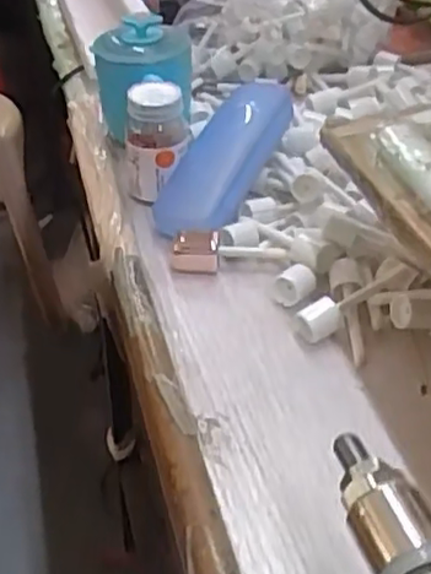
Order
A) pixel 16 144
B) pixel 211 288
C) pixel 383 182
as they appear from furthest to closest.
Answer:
pixel 16 144 > pixel 211 288 > pixel 383 182

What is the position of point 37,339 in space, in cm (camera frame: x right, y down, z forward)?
(-35.4, 10.4, 150.8)

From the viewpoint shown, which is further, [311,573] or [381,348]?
[381,348]

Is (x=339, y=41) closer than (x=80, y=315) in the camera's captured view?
Yes

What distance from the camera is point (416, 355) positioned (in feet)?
1.45

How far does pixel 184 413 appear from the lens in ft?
1.32

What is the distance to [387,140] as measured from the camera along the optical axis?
1.337ft

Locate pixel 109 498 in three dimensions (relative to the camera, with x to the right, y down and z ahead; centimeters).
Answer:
(-16.2, 32.3, 118.2)

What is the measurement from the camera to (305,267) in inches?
18.95

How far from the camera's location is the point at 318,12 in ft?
2.24

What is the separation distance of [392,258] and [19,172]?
38.68 inches

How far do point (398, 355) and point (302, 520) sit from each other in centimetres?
12.7

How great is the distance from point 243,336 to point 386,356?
82 millimetres

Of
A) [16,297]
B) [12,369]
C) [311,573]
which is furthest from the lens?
[16,297]

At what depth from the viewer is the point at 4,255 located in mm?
1837

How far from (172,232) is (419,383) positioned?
189 millimetres

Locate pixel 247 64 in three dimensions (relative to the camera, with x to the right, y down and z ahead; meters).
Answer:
(0.030, -0.208, 0.707)

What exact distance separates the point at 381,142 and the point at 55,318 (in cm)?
119.1

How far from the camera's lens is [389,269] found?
47.7 centimetres

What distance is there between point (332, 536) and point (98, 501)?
928mm

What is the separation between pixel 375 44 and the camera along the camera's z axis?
712mm

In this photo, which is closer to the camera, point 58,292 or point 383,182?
point 383,182

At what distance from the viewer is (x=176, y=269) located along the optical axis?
19.96 inches
